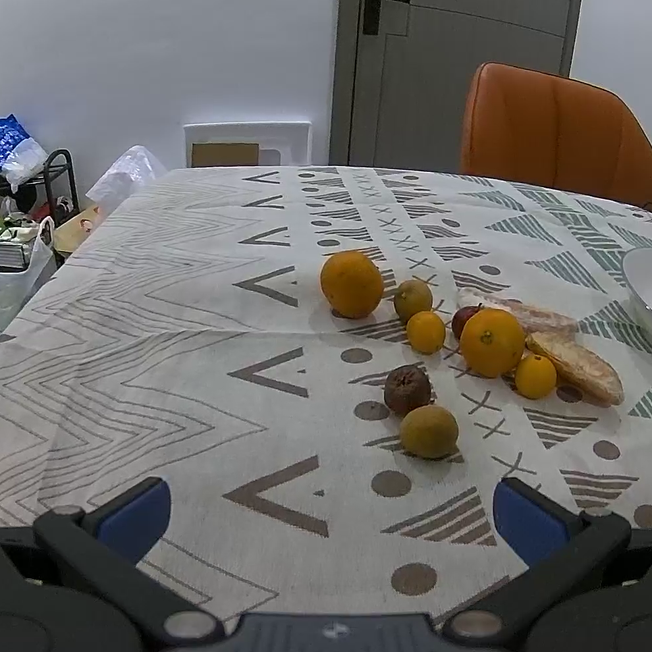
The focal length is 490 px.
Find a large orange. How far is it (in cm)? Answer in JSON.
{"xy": [351, 284], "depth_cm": 29.4}
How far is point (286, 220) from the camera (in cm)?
42.0
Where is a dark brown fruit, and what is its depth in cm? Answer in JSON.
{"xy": [407, 389], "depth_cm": 23.7}
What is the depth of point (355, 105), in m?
1.533
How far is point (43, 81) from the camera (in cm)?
133.6
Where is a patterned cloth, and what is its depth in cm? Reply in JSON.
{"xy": [182, 348], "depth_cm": 27.5}
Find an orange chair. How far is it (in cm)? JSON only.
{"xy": [560, 124], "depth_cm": 77.6}
